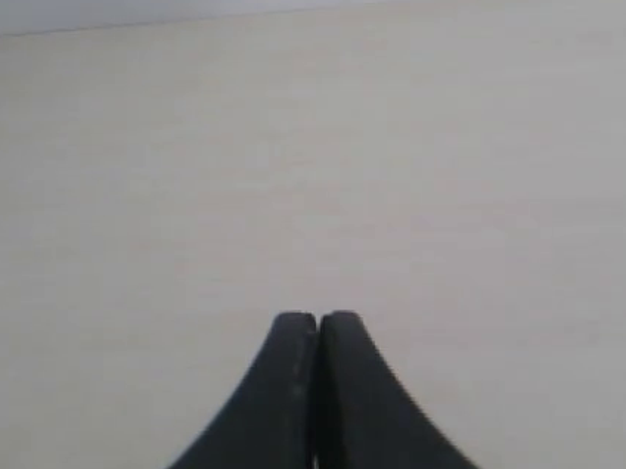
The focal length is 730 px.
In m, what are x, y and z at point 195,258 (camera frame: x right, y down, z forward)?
(-0.067, 0.014, 0.417)

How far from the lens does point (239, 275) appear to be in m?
0.402

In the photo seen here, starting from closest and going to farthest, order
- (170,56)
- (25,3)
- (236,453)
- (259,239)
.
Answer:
1. (236,453)
2. (259,239)
3. (170,56)
4. (25,3)

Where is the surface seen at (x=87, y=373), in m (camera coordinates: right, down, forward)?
(-0.108, 0.066, 0.361)

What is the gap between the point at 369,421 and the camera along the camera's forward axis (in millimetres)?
86

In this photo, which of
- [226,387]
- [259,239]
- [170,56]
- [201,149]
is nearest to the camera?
[226,387]

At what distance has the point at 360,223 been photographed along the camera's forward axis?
423 mm

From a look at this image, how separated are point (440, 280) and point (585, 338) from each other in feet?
0.243

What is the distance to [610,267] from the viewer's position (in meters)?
0.373

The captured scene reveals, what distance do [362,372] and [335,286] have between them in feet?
0.947

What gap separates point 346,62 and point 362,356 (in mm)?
511

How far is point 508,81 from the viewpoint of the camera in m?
0.529

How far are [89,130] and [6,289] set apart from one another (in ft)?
0.563

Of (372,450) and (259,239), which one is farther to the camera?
(259,239)

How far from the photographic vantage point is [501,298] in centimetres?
36.6

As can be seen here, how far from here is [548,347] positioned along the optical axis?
34.0 cm

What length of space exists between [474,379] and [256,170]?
0.698 feet

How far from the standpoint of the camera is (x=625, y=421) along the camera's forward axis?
30.7cm

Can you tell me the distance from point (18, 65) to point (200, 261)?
0.357 metres

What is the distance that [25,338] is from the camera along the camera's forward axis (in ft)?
1.259

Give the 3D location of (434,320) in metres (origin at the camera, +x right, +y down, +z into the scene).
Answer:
(0.059, 0.042, 0.360)

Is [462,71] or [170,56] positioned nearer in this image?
[462,71]

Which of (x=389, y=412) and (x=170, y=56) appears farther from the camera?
(x=170, y=56)
